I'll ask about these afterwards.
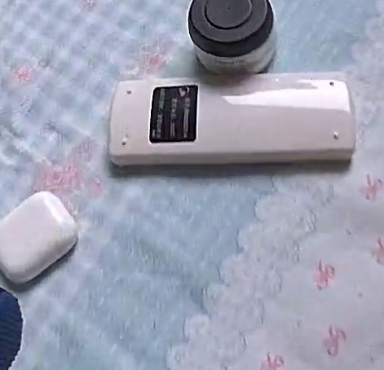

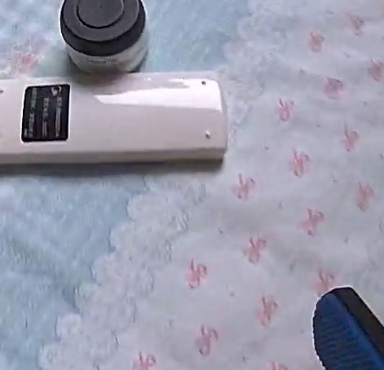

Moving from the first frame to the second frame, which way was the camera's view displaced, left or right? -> Right.
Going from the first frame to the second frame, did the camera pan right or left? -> Right.
